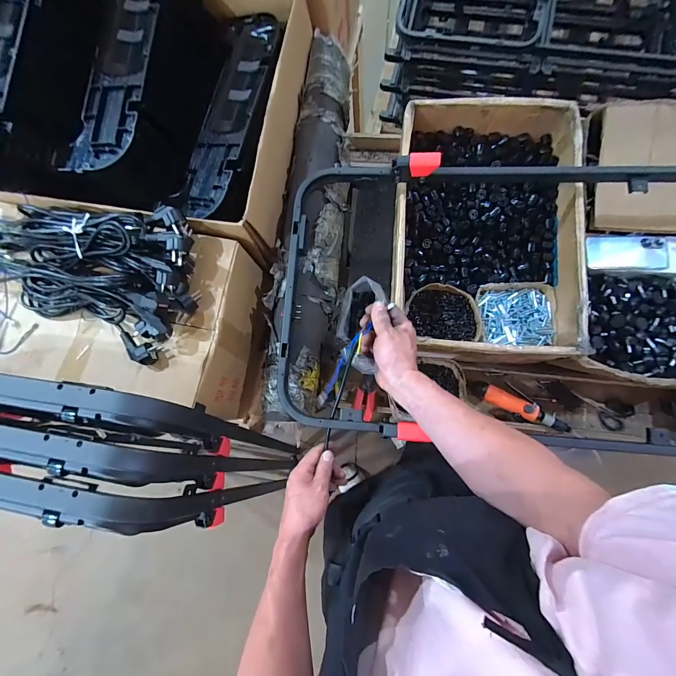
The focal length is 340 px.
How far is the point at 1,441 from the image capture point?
1.507 ft

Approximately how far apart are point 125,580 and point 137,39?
1.917m

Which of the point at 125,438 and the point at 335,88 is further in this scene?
the point at 335,88

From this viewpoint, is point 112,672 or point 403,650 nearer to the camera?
point 403,650

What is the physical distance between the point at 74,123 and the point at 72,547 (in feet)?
5.680

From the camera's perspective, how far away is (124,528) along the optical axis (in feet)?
1.540

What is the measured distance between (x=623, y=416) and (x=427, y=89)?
1447 millimetres

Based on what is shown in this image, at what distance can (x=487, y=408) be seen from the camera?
814 mm

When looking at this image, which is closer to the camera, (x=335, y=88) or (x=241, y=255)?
(x=241, y=255)

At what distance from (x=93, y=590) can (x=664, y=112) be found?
8.176ft

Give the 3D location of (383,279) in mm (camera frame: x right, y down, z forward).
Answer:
(113, -143, 826)

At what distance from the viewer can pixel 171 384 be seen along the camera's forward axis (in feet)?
1.904

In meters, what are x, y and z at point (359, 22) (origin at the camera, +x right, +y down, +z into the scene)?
(0.065, -0.940, 0.998)

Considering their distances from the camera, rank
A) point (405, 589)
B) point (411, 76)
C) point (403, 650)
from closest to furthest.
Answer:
point (403, 650)
point (405, 589)
point (411, 76)

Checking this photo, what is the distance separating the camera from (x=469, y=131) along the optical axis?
0.760 meters

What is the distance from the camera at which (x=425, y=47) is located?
3.985 ft

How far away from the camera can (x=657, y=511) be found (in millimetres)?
267

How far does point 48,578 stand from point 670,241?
96.91 inches

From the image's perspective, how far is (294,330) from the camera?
2.065ft

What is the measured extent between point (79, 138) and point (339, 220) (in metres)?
0.506

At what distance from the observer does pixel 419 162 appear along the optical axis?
60.2 centimetres

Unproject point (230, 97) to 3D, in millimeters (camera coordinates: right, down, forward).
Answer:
(-223, -499, 696)

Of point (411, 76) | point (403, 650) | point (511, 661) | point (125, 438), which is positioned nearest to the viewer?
point (511, 661)
